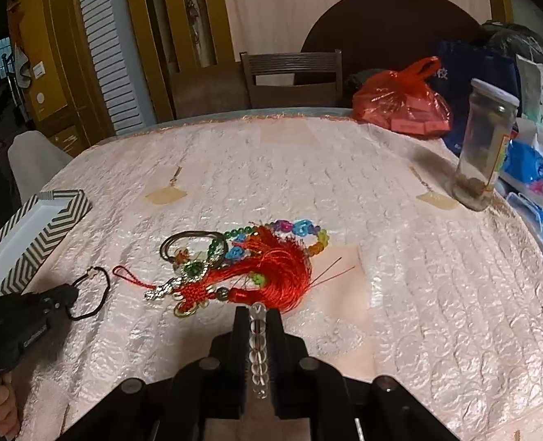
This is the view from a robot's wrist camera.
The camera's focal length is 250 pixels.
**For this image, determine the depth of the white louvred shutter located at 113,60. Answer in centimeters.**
85.1 cm

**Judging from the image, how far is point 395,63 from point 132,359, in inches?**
48.1 in

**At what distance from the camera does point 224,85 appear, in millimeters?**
945 mm

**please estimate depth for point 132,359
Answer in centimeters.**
15.5 cm

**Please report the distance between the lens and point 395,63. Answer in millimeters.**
825 mm

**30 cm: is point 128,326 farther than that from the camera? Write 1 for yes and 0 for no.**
0

